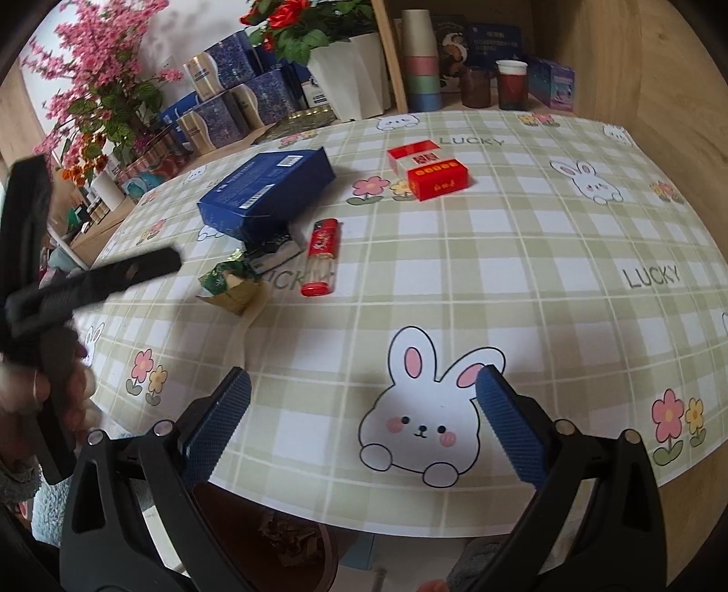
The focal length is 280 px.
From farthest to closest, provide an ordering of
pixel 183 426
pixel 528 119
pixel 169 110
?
pixel 169 110, pixel 528 119, pixel 183 426

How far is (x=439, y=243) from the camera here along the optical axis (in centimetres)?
22.4

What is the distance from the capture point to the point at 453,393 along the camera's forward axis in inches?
5.96

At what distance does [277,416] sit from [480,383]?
0.130 meters

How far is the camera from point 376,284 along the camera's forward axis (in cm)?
21.3

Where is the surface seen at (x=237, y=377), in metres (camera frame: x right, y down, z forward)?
(-0.049, 0.033, 0.097)

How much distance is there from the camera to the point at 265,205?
9.42 inches

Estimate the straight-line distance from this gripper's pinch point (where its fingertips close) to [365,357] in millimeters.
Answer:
50

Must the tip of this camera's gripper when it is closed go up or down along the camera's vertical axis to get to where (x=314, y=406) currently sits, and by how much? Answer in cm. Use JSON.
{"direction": "down", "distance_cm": 3.6}

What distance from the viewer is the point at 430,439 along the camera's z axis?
13.9 cm

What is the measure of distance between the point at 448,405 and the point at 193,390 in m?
0.195

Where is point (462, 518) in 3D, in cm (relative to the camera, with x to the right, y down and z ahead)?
(5.2, 12.1, 10.6)

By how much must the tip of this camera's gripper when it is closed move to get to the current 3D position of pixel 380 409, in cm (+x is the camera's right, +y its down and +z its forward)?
(0.8, 3.3, 2.7)

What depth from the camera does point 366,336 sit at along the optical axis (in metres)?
0.188

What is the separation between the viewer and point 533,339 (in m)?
0.157

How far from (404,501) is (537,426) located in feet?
0.317

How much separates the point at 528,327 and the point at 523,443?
0.116m

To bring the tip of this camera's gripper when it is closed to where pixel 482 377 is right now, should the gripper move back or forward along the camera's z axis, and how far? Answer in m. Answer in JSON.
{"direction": "back", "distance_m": 0.026}

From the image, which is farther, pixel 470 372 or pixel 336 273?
pixel 336 273

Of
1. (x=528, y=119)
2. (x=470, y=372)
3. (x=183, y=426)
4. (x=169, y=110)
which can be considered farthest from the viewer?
(x=169, y=110)

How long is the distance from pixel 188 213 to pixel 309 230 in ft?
0.931

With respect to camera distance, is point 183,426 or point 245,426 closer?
point 183,426

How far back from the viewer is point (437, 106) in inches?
18.80

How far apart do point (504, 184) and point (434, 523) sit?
11.79 inches

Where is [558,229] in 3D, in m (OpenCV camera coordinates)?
(0.175, -0.056, 0.204)

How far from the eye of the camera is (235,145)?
66.9cm

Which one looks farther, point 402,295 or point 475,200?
point 475,200
